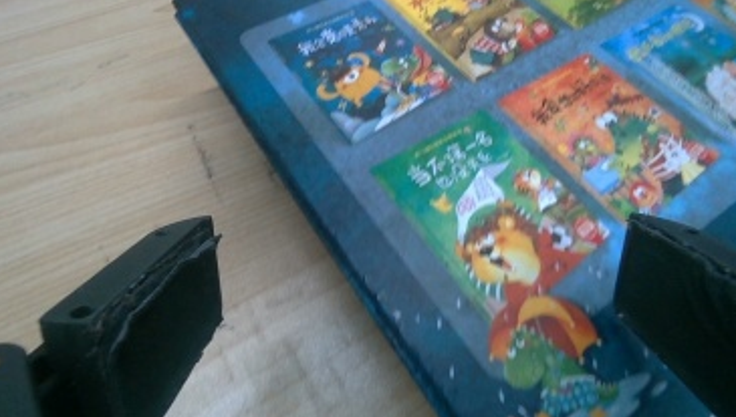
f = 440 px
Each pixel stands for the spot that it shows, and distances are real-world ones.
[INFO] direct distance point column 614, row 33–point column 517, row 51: 4cm
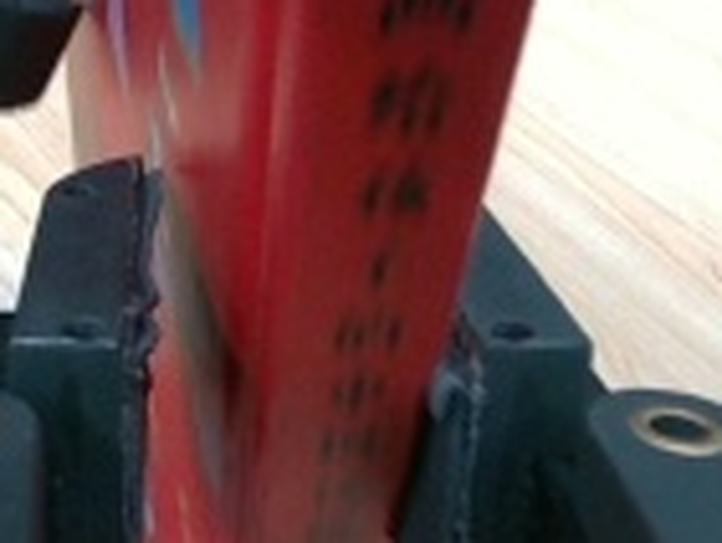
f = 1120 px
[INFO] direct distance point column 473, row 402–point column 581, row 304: 29cm
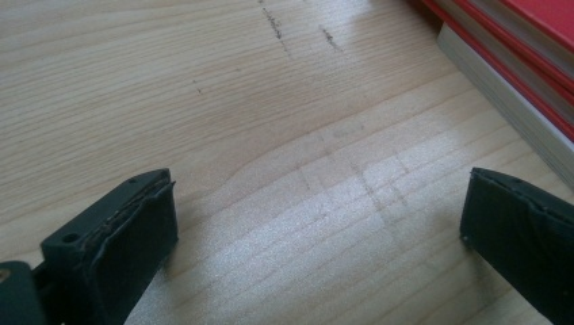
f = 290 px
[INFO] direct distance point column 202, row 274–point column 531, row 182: 12cm
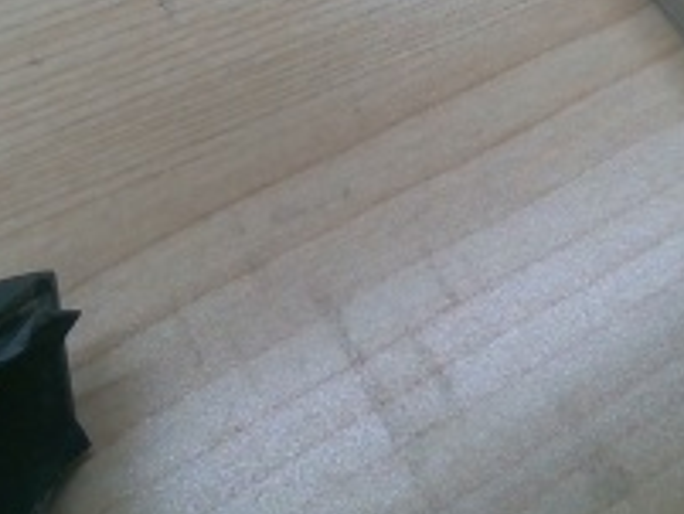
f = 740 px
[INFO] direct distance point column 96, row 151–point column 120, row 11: 3cm
